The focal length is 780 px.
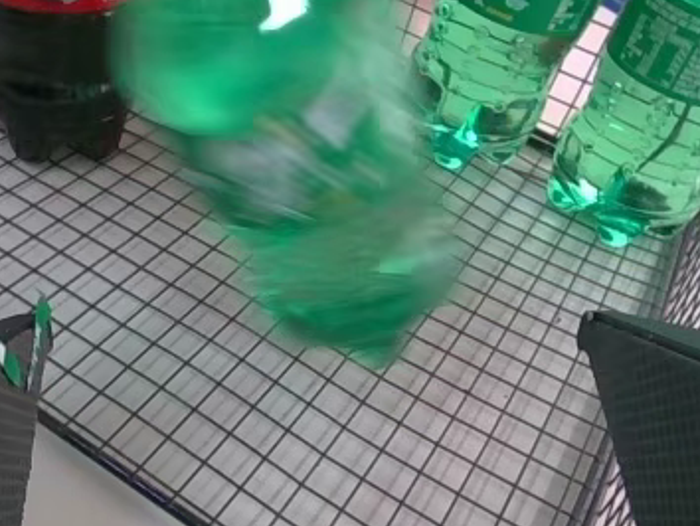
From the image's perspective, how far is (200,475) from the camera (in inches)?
8.47

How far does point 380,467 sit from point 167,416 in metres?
0.066

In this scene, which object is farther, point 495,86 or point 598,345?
point 495,86

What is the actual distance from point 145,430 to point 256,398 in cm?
3.7

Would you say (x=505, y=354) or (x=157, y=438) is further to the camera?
(x=505, y=354)

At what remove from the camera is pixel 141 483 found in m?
0.206

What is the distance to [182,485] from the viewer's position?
0.210 meters

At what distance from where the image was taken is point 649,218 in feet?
1.097

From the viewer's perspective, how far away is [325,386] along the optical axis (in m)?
0.253

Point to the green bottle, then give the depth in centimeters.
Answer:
[293,121], 16.9 centimeters

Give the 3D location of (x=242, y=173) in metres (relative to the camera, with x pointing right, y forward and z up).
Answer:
(-0.024, 0.173, 0.020)

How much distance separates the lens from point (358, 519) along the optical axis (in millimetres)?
220

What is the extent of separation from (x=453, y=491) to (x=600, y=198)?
0.502ft

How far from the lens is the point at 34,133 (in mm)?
275

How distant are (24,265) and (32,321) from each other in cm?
18.0

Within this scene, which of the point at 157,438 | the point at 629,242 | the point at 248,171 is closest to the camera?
the point at 248,171

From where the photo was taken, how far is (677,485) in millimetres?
84

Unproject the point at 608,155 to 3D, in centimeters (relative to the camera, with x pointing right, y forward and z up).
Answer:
(10.0, 32.3, 4.2)
